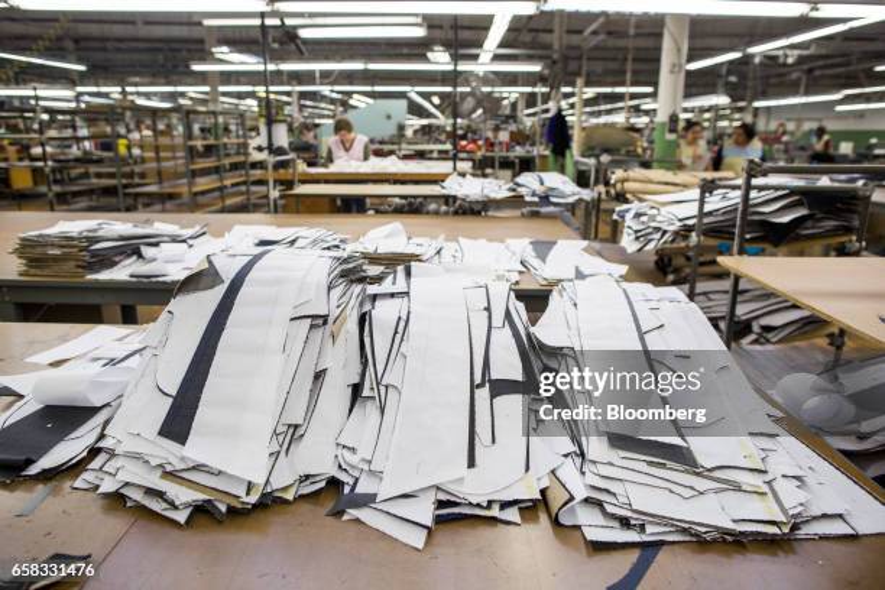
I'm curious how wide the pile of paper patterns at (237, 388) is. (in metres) ~0.47 metres.
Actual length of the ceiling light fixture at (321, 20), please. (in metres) ~1.29 metres.
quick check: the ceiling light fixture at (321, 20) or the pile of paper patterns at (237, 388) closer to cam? The pile of paper patterns.
